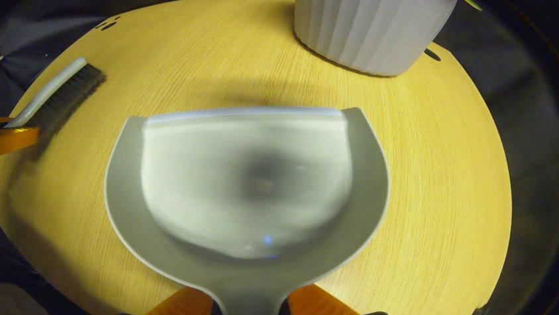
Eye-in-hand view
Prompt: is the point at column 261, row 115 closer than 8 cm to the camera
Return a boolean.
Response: False

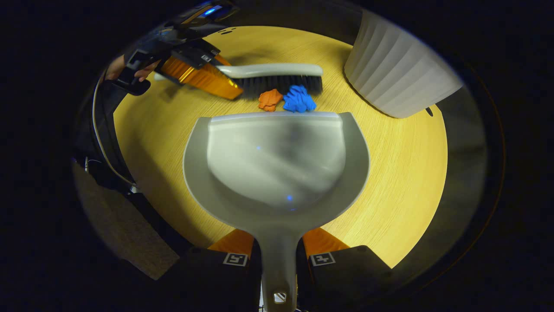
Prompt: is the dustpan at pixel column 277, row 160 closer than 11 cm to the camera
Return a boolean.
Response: False

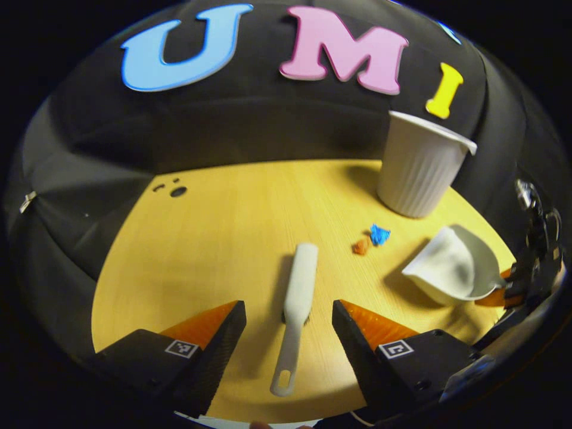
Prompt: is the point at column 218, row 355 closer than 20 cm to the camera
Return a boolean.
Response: True

